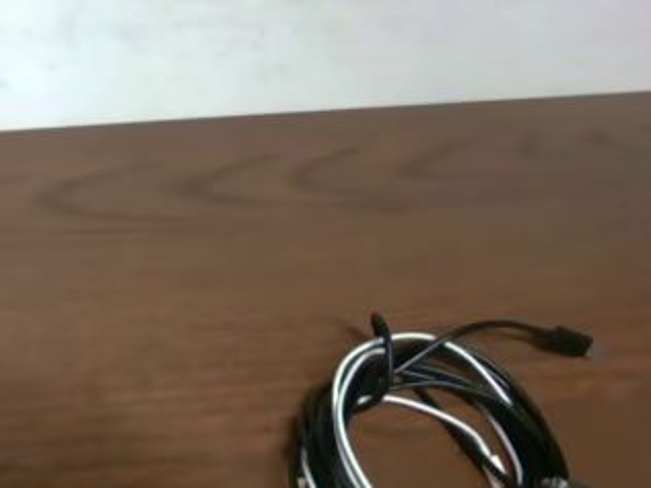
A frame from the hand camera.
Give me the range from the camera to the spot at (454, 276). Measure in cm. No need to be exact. 51 centimetres
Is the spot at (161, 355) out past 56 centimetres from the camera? No
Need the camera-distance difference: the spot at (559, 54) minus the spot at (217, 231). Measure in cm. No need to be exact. 25 centimetres
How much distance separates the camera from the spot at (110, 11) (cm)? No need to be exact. 51 centimetres
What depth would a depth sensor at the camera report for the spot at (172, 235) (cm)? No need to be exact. 47 centimetres
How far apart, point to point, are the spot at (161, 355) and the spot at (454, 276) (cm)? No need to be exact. 23 centimetres
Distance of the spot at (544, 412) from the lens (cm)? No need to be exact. 43 centimetres
